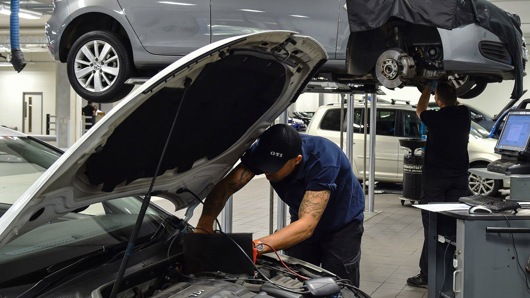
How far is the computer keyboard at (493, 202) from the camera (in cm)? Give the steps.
Edges: (460, 197), (516, 209)
Physical size ≈ 33.6 cm
Size in the image = sqrt((516 - 460)^2 + (209 - 197)^2) = 57 px
Focal length ≈ 540 px
Depth = focal length * physical size / size in the image = 540 * 33.6 / 57 = 318.3 cm
